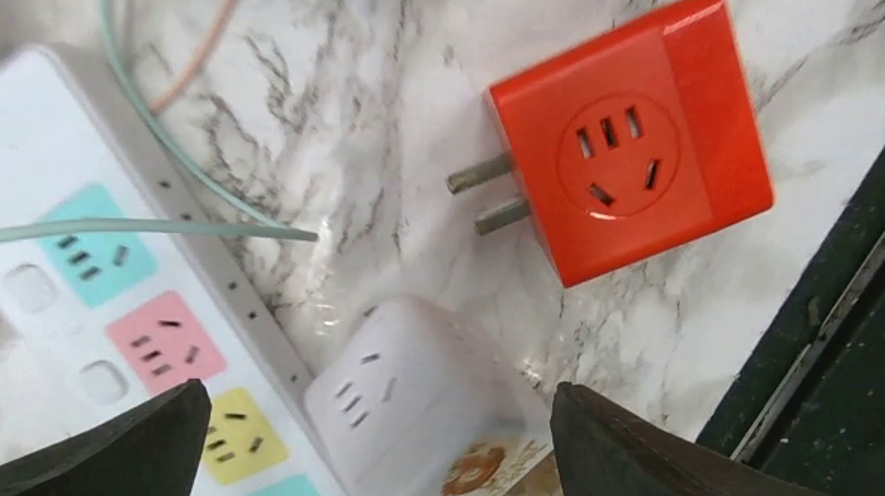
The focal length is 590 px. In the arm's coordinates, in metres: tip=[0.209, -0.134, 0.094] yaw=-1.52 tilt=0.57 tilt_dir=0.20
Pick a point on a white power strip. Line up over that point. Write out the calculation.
White power strip: pixel (130, 316)
Going straight down, the gripper lands at: (397, 348)
Error right in the image ~ -0.098 m
Error up in the image ~ 0.003 m
Image right, in the arm's axes = (cos(yaw), sin(yaw)) = (cos(-1.52), sin(-1.52)) = (0.051, -0.999)
Image up, in the arm's axes = (-sin(yaw), cos(yaw)) = (0.999, 0.051)
Move = error right * image right + error up * image up = -0.098 * (0.051, -0.999) + 0.003 * (0.999, 0.051) = (-0.002, 0.098) m
Target = tip + move = (0.209, -0.134) + (-0.002, 0.098) = (0.207, -0.036) m
Length of the move = sqrt((-0.002)**2 + 0.098**2) = 0.098 m
Lined up to begin with (within 0.02 m)? 0.098 >= 0.02, so no
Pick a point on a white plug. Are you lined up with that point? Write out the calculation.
White plug: pixel (428, 423)
Going straight down, the gripper lands at: (397, 348)
Error right in the image ~ 0.010 m
Error up in the image ~ -0.016 m
Image right, in the arm's axes = (cos(yaw), sin(yaw)) = (cos(-1.52), sin(-1.52)) = (0.051, -0.999)
Image up, in the arm's axes = (-sin(yaw), cos(yaw)) = (0.999, 0.051)
Move = error right * image right + error up * image up = 0.010 * (0.051, -0.999) + (-0.016) * (0.999, 0.051) = (-0.015, -0.011) m
Target = tip + move = (0.209, -0.134) + (-0.015, -0.011) = (0.194, -0.145) m
Length of the move = sqrt((-0.015)**2 + (-0.011)**2) = 0.019 m
Lined up (within 0.02 m)? 0.019 < 0.02, so yes
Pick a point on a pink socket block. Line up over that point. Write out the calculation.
Pink socket block: pixel (164, 343)
Going straight down, the gripper lands at: (397, 348)
Error right in the image ~ -0.086 m
Error up in the image ~ -0.008 m
Image right, in the arm's axes = (cos(yaw), sin(yaw)) = (cos(-1.52), sin(-1.52)) = (0.051, -0.999)
Image up, in the arm's axes = (-sin(yaw), cos(yaw)) = (0.999, 0.051)
Move = error right * image right + error up * image up = -0.086 * (0.051, -0.999) + (-0.008) * (0.999, 0.051) = (-0.012, 0.086) m
Target = tip + move = (0.209, -0.134) + (-0.012, 0.086) = (0.197, -0.048) m
Length of the move = sqrt((-0.012)**2 + 0.086**2) = 0.087 m
Lined up to begin with (within 0.02 m)? 0.087 >= 0.02, so no
